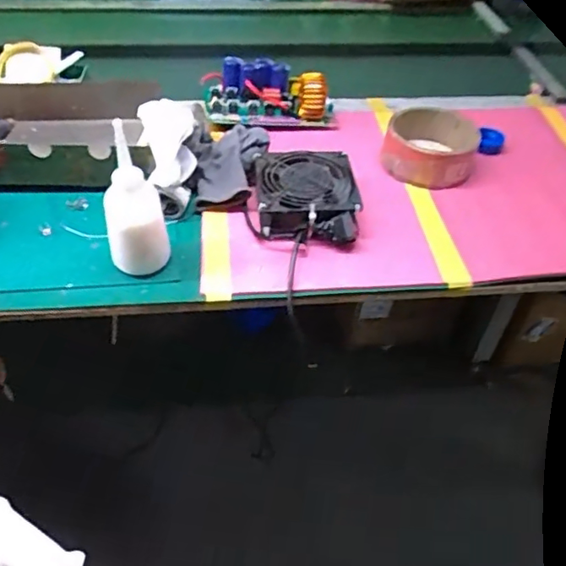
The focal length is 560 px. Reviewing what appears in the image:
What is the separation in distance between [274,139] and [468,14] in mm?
633

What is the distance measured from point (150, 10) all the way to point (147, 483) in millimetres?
994

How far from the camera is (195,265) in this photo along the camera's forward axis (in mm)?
649

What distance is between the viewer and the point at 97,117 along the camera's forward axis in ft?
2.65

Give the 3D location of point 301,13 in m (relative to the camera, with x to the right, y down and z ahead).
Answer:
(0.040, -0.595, 1.237)

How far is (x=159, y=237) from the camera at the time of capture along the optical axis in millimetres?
601

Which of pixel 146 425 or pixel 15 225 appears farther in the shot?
pixel 146 425

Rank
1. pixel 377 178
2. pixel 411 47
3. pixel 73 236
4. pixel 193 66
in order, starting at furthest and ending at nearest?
pixel 411 47, pixel 193 66, pixel 377 178, pixel 73 236

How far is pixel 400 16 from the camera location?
4.020 feet

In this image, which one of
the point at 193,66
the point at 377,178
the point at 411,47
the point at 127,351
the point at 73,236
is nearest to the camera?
the point at 73,236

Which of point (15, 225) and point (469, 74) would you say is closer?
point (15, 225)

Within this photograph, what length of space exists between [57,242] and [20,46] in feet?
1.24

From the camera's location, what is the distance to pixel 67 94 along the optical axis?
2.604ft

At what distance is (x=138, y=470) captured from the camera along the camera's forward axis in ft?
3.32

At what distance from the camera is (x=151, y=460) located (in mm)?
1023

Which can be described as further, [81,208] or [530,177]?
[530,177]

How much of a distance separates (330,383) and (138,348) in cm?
52.6

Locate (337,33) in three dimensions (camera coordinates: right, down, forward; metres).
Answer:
(0.116, -0.533, 1.198)

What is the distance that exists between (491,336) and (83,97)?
3.768ft

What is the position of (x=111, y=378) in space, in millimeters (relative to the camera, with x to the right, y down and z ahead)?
(-411, 228, 1348)

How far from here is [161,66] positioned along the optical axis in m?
1.04

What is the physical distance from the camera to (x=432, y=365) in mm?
1542

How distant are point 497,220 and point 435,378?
31.87 inches
